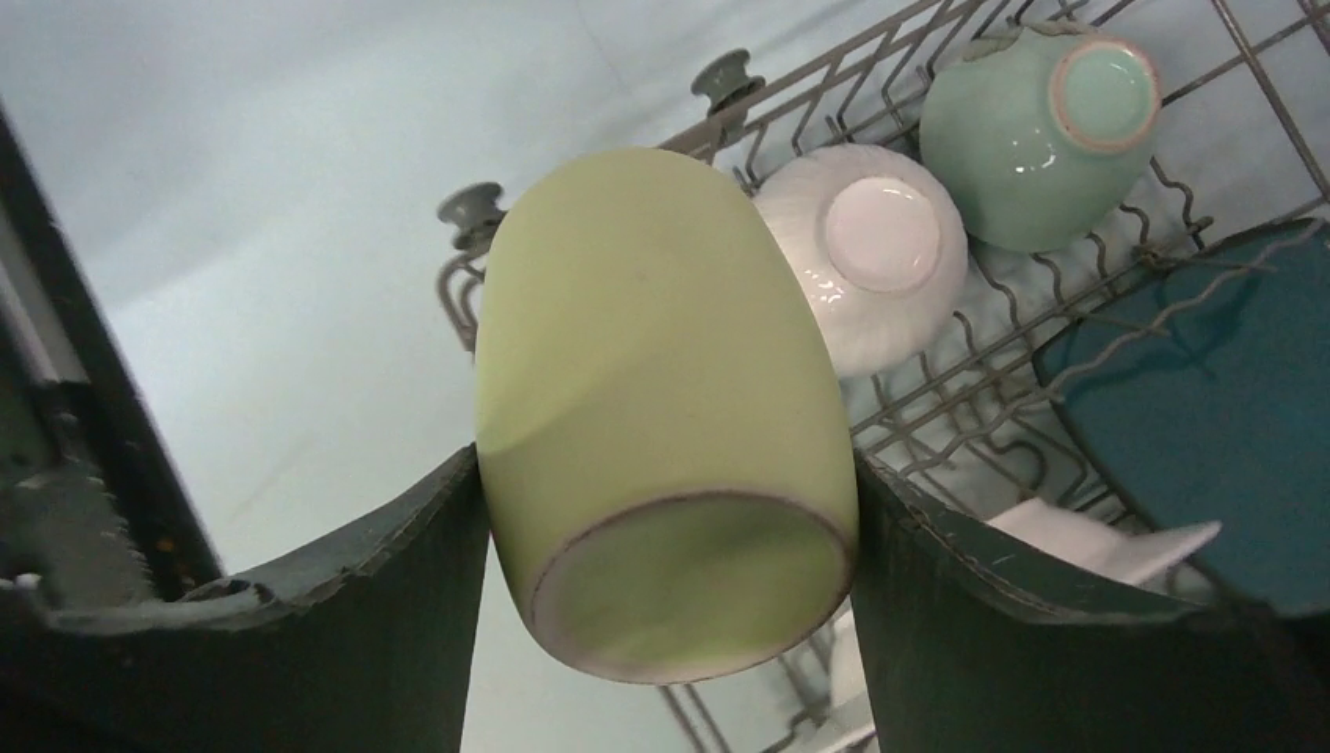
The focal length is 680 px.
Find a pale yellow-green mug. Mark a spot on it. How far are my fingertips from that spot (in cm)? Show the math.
Where the fingertips would meet: pixel (667, 459), depth ≈ 14.9 cm
Pale yellow-green mug: pixel (662, 432), depth ≈ 10.2 cm
Forward = object depth - fingertip depth = 10.2 - 14.9 = -4.7 cm
Right of the fingertips ≈ 0.0 cm
Down from the fingertips ≈ -1.0 cm
Total distance = √(forward² + right² + down²) = √((-4.7)² + 0.0² + (-1.0)²) = 4.8 cm
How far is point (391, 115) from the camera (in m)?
0.36
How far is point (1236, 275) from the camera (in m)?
0.31
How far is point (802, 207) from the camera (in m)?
0.30
